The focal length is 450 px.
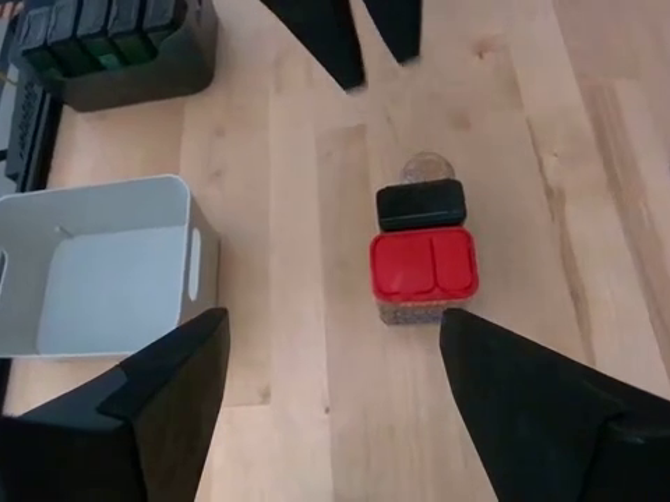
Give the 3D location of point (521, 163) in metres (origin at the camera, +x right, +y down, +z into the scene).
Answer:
(0.156, -0.074, 0.396)

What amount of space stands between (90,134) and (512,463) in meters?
0.53

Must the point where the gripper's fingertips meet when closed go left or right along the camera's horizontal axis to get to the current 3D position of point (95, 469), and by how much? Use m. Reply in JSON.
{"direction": "left", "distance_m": 0.026}

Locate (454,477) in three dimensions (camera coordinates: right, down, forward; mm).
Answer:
(82, 157, 318)

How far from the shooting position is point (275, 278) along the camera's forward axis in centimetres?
38.9

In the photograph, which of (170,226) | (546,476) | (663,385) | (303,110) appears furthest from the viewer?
(303,110)

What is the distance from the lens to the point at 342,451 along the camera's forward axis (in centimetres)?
33.3

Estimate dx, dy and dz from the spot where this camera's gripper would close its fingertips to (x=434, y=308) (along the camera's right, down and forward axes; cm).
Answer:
(6.8, 2.0, 20.8)

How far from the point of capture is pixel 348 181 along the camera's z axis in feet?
1.36

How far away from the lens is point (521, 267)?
1.197 ft

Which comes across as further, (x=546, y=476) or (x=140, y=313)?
(x=140, y=313)

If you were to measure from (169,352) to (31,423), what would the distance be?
0.04 metres

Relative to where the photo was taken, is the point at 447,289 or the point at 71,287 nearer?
the point at 447,289

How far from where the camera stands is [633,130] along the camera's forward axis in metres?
0.39

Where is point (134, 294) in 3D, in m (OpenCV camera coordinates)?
(-0.184, 0.040, 0.400)

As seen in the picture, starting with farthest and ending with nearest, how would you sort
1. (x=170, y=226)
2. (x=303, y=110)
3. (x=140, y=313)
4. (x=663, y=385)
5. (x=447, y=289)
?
1. (x=303, y=110)
2. (x=170, y=226)
3. (x=140, y=313)
4. (x=663, y=385)
5. (x=447, y=289)

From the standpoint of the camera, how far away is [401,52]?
0.23 m

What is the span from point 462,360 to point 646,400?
0.04 meters

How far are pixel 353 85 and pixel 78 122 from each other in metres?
0.42

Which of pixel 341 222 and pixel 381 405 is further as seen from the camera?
pixel 341 222

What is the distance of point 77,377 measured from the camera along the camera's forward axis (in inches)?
15.00

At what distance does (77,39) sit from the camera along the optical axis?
418 mm

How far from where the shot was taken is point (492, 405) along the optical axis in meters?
0.09

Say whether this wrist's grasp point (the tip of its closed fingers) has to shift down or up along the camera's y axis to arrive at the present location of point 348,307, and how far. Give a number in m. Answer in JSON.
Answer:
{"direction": "down", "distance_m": 0.026}

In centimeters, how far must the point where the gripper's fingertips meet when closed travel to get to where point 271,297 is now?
28.0

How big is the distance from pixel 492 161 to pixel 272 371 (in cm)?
25.7

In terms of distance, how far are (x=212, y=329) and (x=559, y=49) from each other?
459mm
